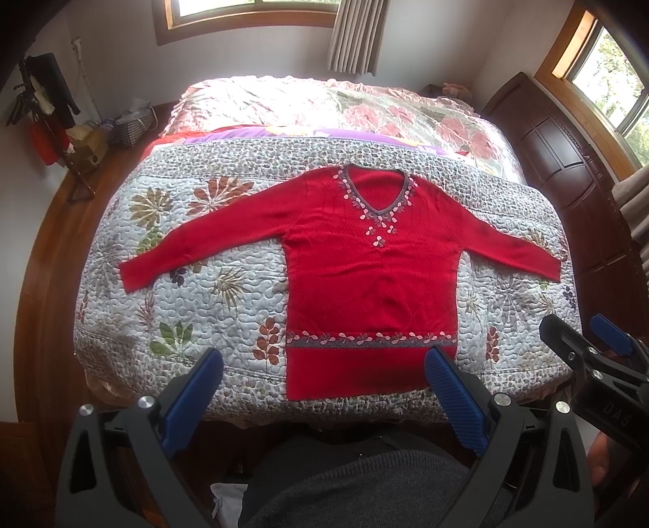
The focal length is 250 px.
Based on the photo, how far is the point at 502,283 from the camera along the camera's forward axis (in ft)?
1.931

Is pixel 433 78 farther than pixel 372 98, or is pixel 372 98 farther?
pixel 433 78

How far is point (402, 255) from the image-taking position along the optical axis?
0.570m

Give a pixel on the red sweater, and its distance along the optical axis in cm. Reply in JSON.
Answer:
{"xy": [371, 280], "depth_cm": 54.5}

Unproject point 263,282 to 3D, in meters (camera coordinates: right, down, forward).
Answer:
(-0.131, 0.018, 0.530)

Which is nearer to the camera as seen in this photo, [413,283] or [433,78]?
[413,283]

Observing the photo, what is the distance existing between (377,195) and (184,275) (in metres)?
0.517

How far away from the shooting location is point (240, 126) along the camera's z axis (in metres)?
0.951

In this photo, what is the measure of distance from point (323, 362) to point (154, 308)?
0.407 m

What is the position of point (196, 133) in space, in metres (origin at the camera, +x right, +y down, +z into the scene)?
(-0.586, -0.646, 0.890)

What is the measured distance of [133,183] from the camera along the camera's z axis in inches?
21.66

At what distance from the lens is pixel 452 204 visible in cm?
62.9

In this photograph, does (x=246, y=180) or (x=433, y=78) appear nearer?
(x=246, y=180)

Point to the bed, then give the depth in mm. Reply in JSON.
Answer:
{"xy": [210, 291], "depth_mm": 508}

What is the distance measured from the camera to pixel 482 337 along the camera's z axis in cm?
54.1

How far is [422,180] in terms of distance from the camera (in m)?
0.625

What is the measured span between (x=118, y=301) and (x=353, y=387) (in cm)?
60.3

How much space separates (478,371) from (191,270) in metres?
0.758

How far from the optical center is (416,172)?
62.9cm
